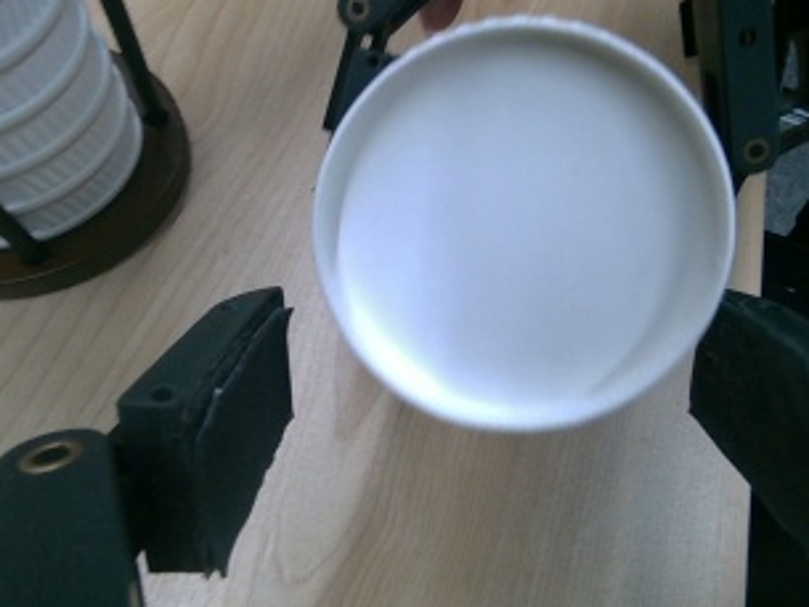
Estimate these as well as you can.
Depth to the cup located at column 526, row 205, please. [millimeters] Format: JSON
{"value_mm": 82}
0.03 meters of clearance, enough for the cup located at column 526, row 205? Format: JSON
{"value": false}
